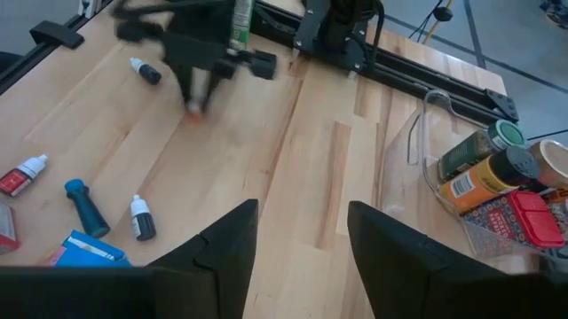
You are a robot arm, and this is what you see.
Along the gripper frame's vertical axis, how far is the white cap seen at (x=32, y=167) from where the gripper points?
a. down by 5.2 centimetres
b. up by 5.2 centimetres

a. down by 5.2 centimetres

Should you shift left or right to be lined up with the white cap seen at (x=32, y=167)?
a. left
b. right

a. left

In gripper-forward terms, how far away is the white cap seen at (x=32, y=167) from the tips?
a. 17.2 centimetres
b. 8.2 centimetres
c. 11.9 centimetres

a. 17.2 centimetres

